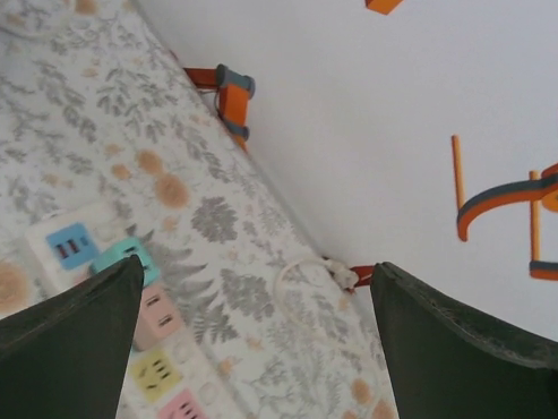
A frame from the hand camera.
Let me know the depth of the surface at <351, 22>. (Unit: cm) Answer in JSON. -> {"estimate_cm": 47}
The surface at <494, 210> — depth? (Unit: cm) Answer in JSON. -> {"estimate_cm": 47}
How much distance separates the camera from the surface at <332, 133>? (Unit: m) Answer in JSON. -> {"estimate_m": 0.54}
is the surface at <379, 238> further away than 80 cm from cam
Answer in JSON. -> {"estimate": false}
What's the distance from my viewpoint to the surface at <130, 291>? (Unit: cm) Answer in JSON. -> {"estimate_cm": 13}
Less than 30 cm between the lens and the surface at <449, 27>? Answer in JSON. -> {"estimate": false}
